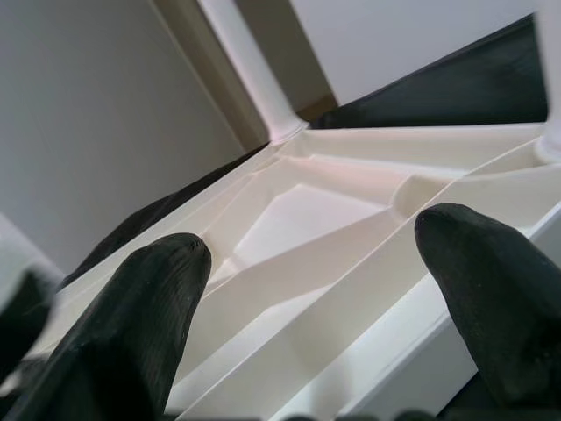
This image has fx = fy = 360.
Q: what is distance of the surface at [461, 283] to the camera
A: Estimated at 81 mm.
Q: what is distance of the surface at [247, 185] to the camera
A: Estimated at 401 mm.
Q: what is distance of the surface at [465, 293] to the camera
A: Estimated at 79 mm.
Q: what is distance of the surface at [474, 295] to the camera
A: Estimated at 75 mm.
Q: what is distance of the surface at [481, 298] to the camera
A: Estimated at 72 mm.
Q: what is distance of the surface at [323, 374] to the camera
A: Estimated at 156 mm.
